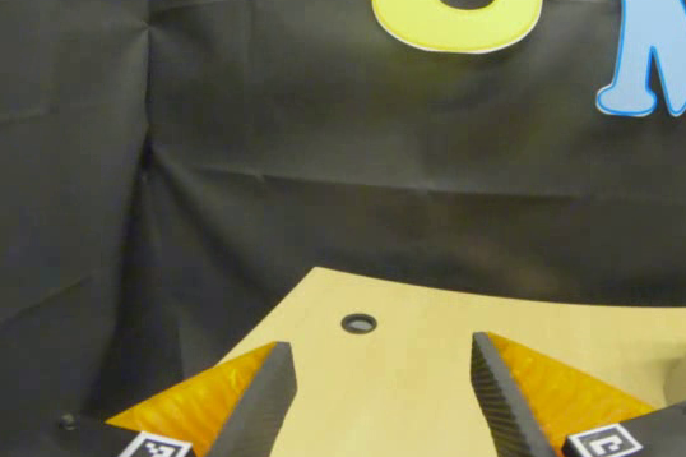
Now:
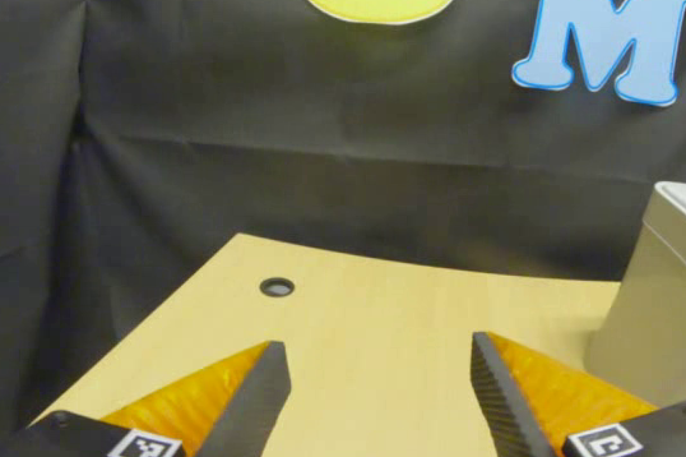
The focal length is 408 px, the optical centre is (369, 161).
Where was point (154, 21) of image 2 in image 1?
[222, 50]
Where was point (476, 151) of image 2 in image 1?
[562, 182]
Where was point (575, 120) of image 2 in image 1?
[659, 147]
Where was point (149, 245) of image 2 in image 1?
[223, 278]
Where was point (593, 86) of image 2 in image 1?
[675, 110]
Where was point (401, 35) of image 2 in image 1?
[481, 63]
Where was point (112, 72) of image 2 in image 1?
[180, 102]
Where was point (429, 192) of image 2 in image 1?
[513, 224]
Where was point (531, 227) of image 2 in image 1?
[614, 258]
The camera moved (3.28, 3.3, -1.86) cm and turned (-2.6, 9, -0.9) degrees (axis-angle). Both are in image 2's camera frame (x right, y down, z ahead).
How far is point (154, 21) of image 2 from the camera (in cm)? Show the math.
Same point in image 1: (222, 50)
Lens distortion: too large to triangulate
Depth by eye ≈ 67.0 cm
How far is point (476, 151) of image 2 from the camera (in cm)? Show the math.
Same point in image 1: (562, 182)
Lens distortion: too large to triangulate
Depth by eye ≈ 67.3 cm
